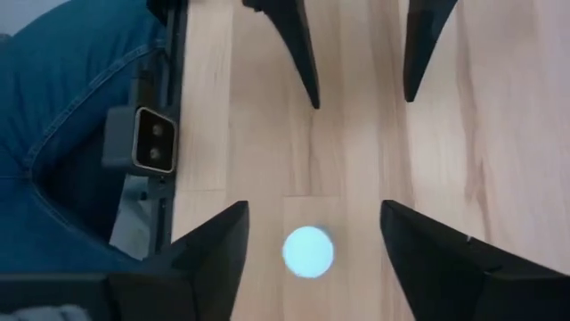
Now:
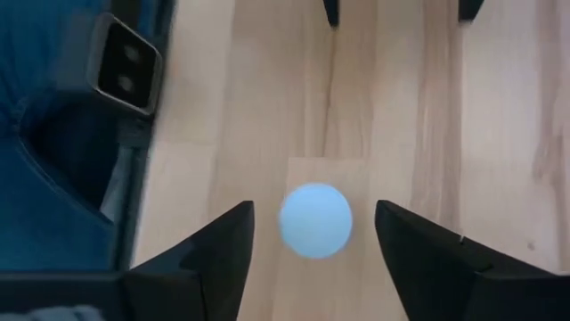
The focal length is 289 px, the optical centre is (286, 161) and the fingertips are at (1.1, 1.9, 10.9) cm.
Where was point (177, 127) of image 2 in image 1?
[193, 178]
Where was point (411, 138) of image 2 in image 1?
[375, 176]
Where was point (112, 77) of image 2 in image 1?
[146, 152]
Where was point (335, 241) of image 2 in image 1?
[323, 265]
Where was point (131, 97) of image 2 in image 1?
[159, 164]
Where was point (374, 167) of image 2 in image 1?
[350, 200]
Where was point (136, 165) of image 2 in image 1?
[163, 212]
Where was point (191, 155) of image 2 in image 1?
[207, 201]
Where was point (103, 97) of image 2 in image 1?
[139, 168]
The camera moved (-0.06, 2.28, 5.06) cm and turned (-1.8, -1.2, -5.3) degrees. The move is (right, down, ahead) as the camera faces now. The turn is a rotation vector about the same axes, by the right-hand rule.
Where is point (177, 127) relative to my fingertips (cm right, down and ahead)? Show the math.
Match in image 1: (193, 178)
Lens distortion: small
With the camera's turn undone = (193, 178) rotated by (1.8, 1.2, 5.3) degrees = (199, 161)
Shift in y = 161 − 127 = 34 px
Pixels from centre = 161 − 161 = 0 px
Depth = (focal length × move down − pixels from centre × move ahead) / shift = (289 × 2.28 − 0 × 5.06) / 34 = (658.92 − 0) / 34 = 658.92 / 34 = 19.4 cm
Right of the camera = (x − centre x) × depth / focal length = (177 − 286) × 19.4 / 289 = -7.3 cm
Down from the camera = (y − centre y) × depth / focal length = (127 − 161) × 19.4 / 289 = -2.3 cm
Offset = (right, down, depth) − fingertips = (-7.3, -2.3, 19.4) − (1.1, 1.9, 10.9) = (-8.4, -4.2, 8.5) cm
Between the fingers? no
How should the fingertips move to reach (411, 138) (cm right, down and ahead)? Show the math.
Match in image 1: (375, 176)
Lens distortion: small
With the camera's turn undone = (375, 176) rotated by (1.8, 1.2, 5.3) degrees = (380, 175)
Shift in y = 175 − 138 = 37 px
Pixels from centre = 175 − 161 = 14 px
Depth = (focal length × move down − pixels from centre × move ahead) / shift = (289 × 2.28 − 14 × 5.06) / 37 = (658.92 − 70.84) / 37 = 588.08 / 37 = 15.9 cm
Right of the camera = (x − centre x) × depth / focal length = (411 − 286) × 15.9 / 289 = 6.9 cm
Down from the camera = (y − centre y) × depth / focal length = (138 − 161) × 15.9 / 289 = -1.3 cm
Offset = (right, down, depth) − fingertips = (6.9, -1.3, 15.9) − (1.1, 1.9, 10.9) = (5.8, -3.2, 5.0) cm
Between the fingers? no
